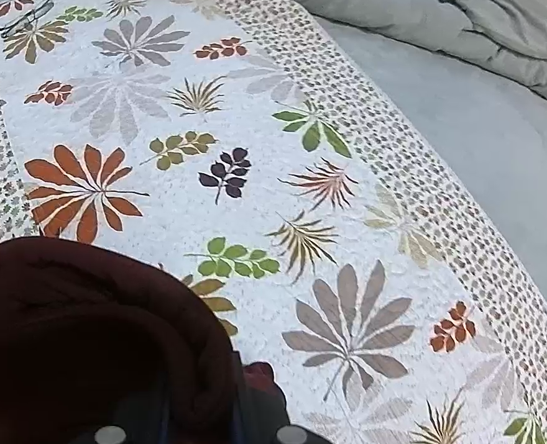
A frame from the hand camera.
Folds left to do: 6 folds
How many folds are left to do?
There are 6 folds left to do.

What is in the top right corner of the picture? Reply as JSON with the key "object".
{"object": "bunched-up greyish fabric"}

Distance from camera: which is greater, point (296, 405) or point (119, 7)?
point (119, 7)

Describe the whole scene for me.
A white cover printed with leaves in orange, green, brown, grey and dark purple is spread across most of the view, with a border of small repeated marks. A dark maroon item fills the lower left corner, partly blocking the view. Plain greyish fabric can be seen at the upper right, some of it bunched up.

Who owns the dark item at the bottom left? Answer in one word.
Unknown

